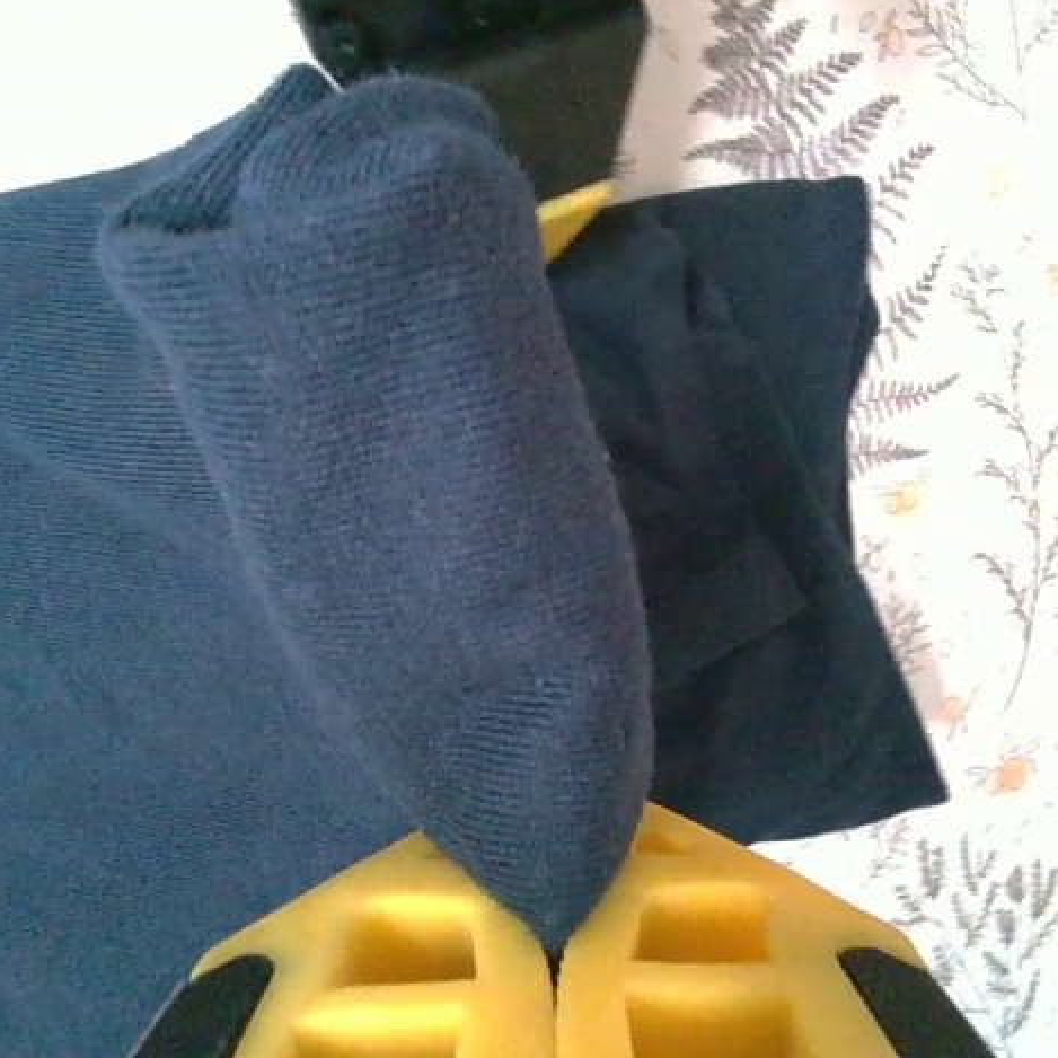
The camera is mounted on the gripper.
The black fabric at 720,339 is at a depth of 9.3 inches.
